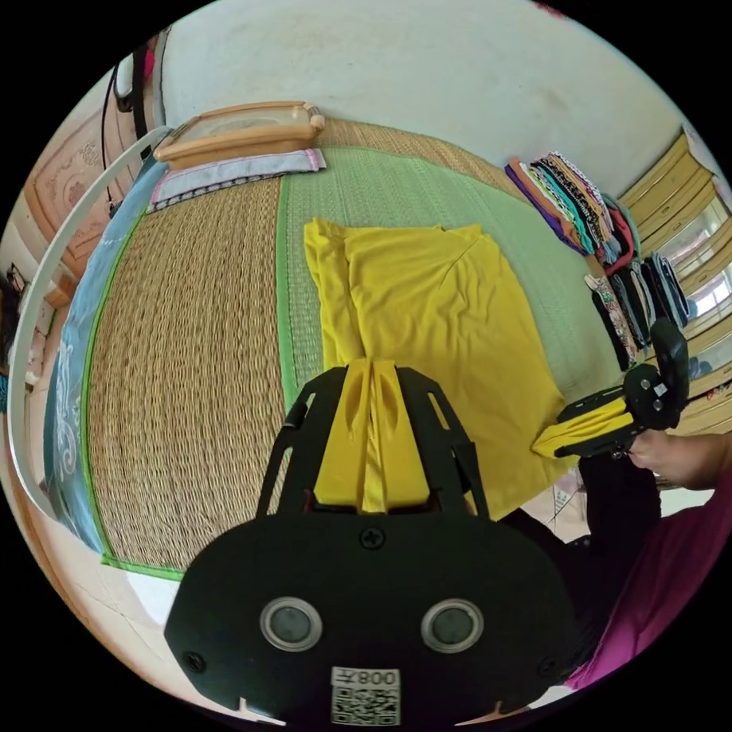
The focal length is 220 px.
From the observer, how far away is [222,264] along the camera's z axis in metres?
0.32

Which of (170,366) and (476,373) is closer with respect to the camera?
(170,366)

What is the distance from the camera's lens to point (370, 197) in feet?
1.51

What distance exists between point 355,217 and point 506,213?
0.69 m

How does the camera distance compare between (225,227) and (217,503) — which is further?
(225,227)

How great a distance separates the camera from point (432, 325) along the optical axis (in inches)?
13.50

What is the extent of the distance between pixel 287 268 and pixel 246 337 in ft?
0.45

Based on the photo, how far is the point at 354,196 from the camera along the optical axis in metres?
0.45

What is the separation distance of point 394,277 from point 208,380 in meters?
0.33

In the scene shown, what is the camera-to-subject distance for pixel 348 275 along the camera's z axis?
34.1 cm

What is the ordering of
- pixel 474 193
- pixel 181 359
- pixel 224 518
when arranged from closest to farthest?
1. pixel 224 518
2. pixel 181 359
3. pixel 474 193

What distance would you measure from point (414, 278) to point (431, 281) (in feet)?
0.11

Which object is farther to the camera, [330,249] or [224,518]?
[330,249]

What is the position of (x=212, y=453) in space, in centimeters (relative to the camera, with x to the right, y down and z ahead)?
(-19.6, 10.9, 23.3)

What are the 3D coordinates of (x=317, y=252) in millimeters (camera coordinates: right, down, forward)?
(-82, -189, 344)

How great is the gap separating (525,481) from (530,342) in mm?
269

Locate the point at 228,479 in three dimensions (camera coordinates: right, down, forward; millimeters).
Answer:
(-173, 140, 228)

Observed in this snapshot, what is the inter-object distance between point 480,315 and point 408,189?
0.43m

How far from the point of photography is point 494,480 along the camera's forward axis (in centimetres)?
29.1

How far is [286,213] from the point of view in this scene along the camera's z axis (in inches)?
15.04

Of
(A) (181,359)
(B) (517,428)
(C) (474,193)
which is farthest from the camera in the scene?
(C) (474,193)

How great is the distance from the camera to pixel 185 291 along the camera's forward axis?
28.9cm

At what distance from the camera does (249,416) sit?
26.2 centimetres
